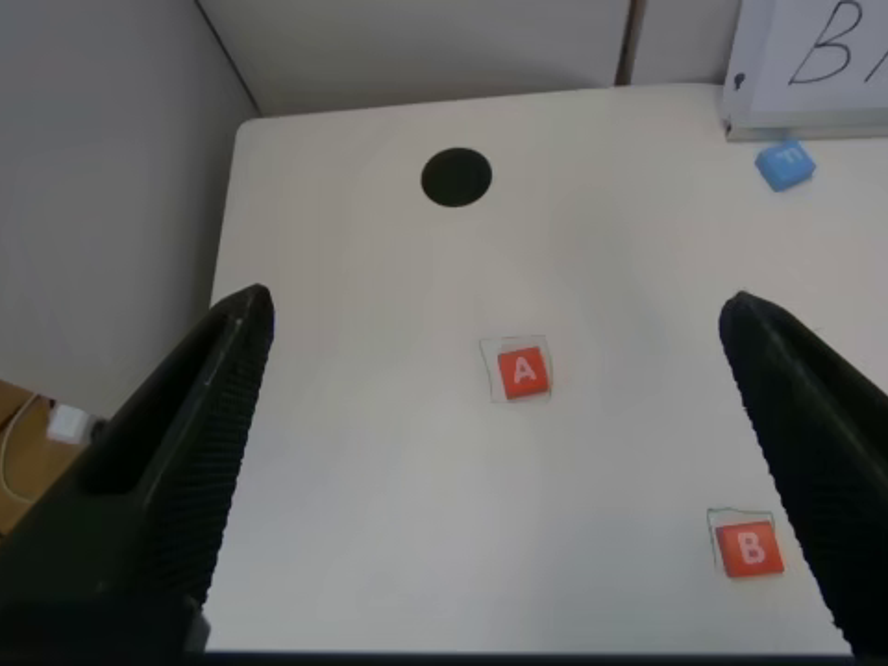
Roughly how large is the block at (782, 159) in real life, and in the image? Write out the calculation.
Real size ≈ 3.4 cm
Edges: (775, 144), (795, 184)
Size in pixels = sqrt((795 - 775)^2 + (184 - 144)^2) = 45 px
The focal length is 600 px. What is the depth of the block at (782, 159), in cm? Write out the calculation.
Depth = focal length * real size / size in pixels = 600 * 3.4 / 45 = 45.3 cm
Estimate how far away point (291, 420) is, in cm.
43.3
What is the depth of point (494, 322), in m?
0.442
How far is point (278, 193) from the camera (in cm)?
51.0
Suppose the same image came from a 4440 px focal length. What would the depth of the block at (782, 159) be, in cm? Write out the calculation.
Depth = focal length * real size / size in pixels = 4440 * 3.4 / 45 = 335.5 cm
